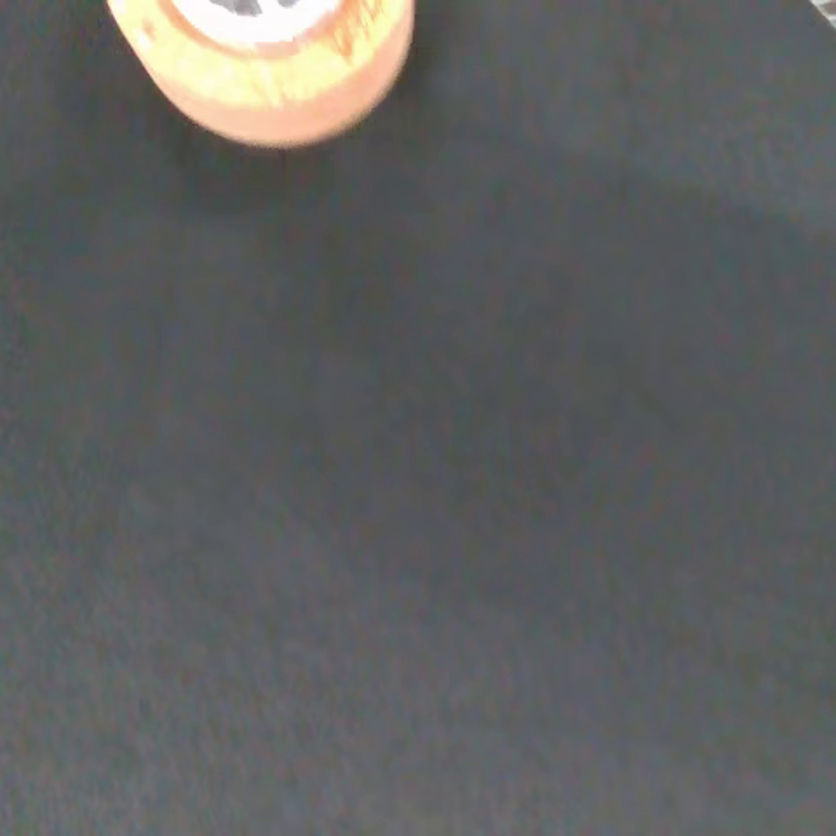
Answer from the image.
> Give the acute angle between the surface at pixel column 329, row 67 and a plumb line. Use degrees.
About 63 degrees.
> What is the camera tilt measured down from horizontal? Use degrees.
About 86 degrees.
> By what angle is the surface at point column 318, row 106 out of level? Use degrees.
About 84 degrees.
